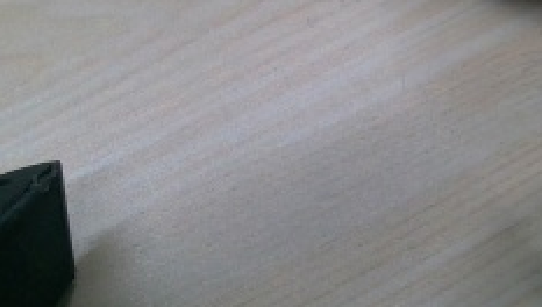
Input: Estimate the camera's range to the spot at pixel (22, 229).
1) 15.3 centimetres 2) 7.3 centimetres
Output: 2
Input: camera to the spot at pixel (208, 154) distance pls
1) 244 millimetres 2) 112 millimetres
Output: 2
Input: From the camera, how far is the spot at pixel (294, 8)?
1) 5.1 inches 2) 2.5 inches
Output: 1
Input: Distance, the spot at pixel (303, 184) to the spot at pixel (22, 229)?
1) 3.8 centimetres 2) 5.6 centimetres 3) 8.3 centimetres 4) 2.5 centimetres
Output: 2
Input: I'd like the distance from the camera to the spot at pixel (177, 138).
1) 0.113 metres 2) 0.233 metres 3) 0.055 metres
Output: 1
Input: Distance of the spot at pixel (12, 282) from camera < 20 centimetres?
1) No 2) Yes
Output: 2
